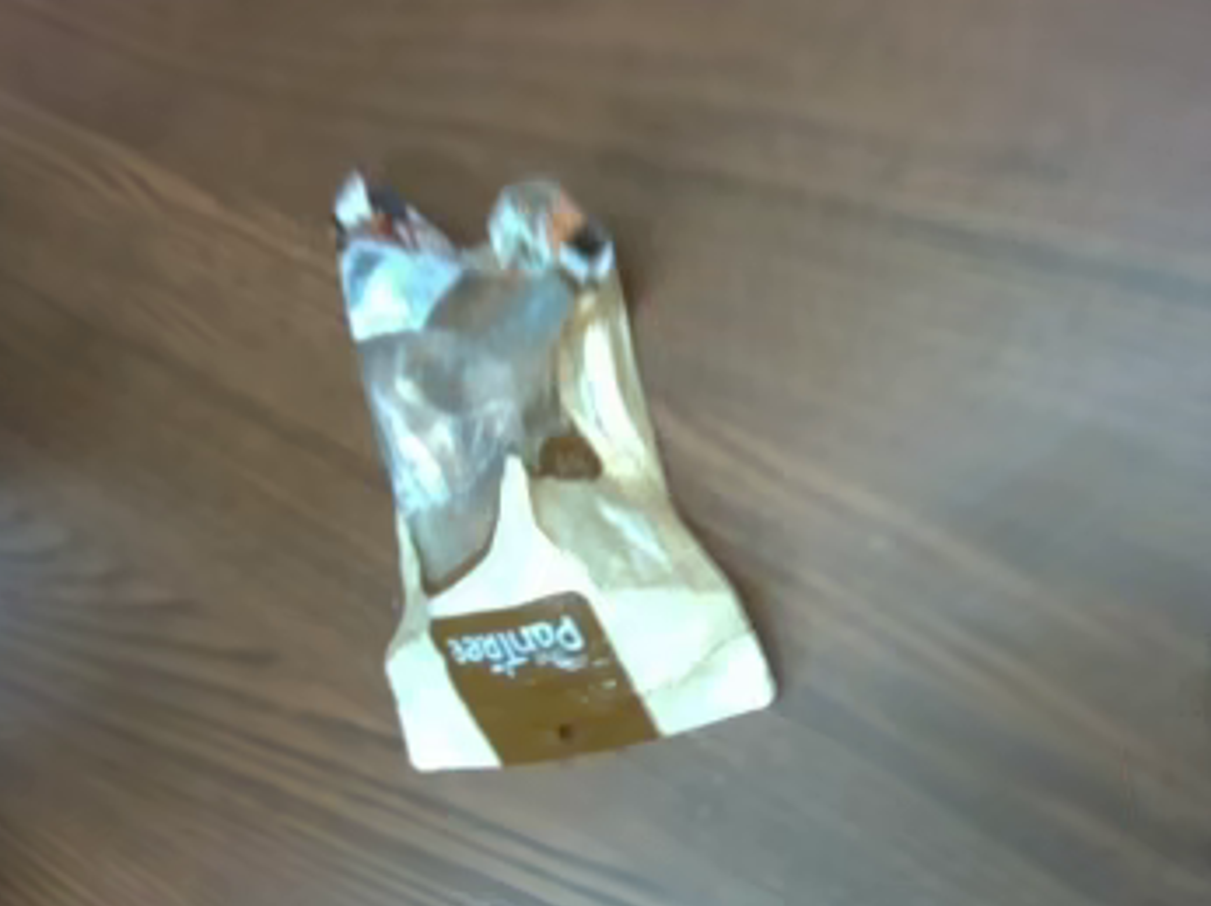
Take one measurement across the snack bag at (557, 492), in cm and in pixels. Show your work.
Physical size ≈ 19.6 cm
Opposite edges: (521, 188), (589, 750)
Size in pixels = √((589 - 521)² + (750 - 188)²) = 566 px
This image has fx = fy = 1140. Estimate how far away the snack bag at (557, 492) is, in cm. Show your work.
Distance from the camera = focal length · physical size / size in pixels = 1140 · 19.6 / 566 = 39.5 cm
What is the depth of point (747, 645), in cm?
38.2
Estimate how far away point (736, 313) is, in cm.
40.0
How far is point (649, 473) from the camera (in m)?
0.40
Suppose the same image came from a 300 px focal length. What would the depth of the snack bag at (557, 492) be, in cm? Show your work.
Distance from the camera = focal length · physical size / size in pixels = 300 · 19.6 / 566 = 10.4 cm
